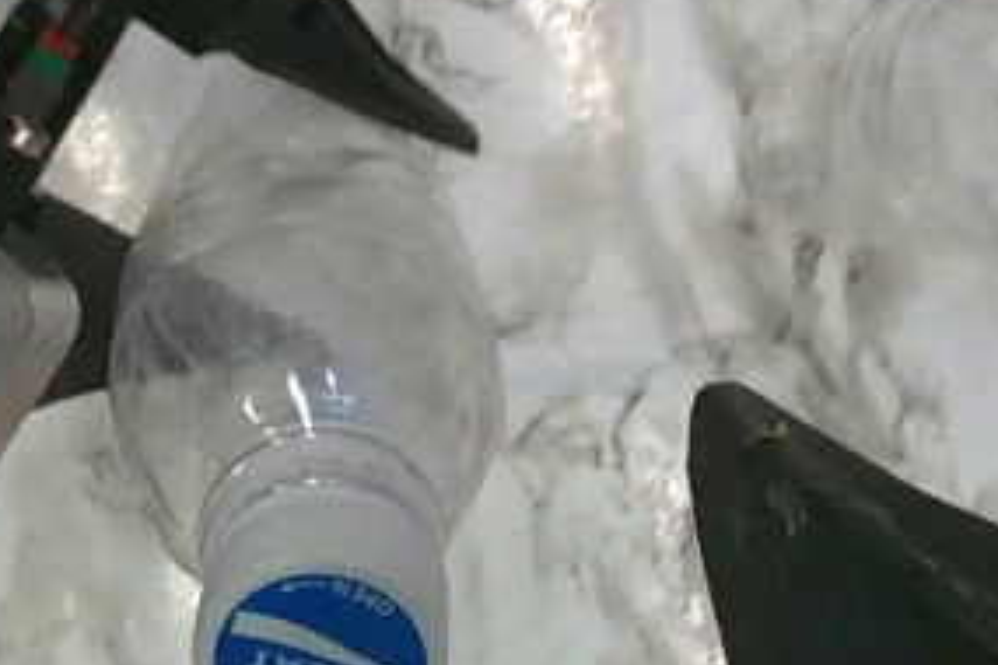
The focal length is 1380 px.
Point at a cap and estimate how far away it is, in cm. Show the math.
Location: (323, 586)
Edges: (197, 624), (446, 624)
Apparent span = 446 - 197 = 249 px
Actual span ≈ 2.8 cm
Distance from the camera = focal length * actual span / apparent span = 1380 * 2.8 / 249 = 15.5 cm
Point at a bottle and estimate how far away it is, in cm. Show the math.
Location: (309, 334)
Edges: (115, 379), (487, 462)
Apparent span = sqrt((487 - 115)^2 + (462 - 379)^2) = 381 px
Actual span ≈ 5.6 cm
Distance from the camera = focal length * actual span / apparent span = 1380 * 5.6 / 381 = 20.3 cm
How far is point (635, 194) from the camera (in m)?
0.432
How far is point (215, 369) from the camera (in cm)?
19.1
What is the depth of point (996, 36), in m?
0.261
